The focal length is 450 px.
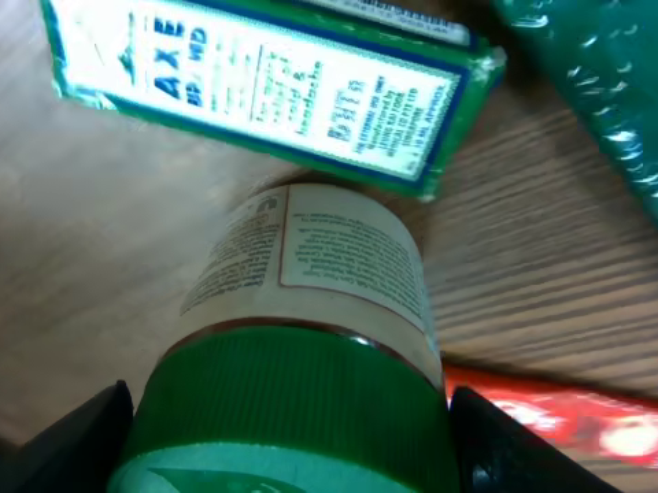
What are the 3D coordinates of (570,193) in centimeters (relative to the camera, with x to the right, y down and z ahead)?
(6.6, -1.5, 12.8)

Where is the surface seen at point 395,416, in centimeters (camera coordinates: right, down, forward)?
(1.0, 2.6, 7.0)

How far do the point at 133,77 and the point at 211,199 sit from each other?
51mm

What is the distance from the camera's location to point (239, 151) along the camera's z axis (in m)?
0.132

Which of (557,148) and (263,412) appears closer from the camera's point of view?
(263,412)

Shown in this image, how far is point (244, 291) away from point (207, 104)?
0.148ft

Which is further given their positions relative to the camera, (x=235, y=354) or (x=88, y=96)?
(x=88, y=96)

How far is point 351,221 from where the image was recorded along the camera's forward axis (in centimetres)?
10.5

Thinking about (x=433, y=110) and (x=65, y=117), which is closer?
(x=433, y=110)

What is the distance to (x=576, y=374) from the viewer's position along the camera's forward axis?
0.544 ft

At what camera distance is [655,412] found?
16.4 centimetres

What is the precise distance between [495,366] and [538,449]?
10.5 cm

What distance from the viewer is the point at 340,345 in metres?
0.073

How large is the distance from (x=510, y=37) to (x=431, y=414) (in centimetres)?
8.7

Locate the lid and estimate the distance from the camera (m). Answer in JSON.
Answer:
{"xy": [292, 410], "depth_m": 0.064}

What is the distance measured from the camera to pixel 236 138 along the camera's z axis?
0.340 feet

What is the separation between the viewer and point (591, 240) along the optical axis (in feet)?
0.445

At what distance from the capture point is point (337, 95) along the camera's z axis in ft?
0.309
